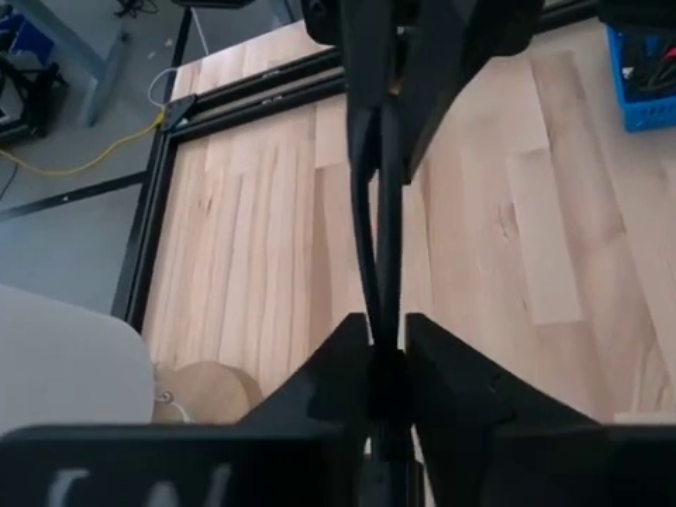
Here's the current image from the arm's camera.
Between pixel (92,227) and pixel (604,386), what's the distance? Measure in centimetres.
It's about 229.3 centimeters.
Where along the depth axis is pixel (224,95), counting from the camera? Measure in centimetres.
It's about 71.5 centimeters away.
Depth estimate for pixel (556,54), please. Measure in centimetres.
Estimated at 52.3 centimeters.
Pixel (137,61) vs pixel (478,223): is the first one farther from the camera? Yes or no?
yes
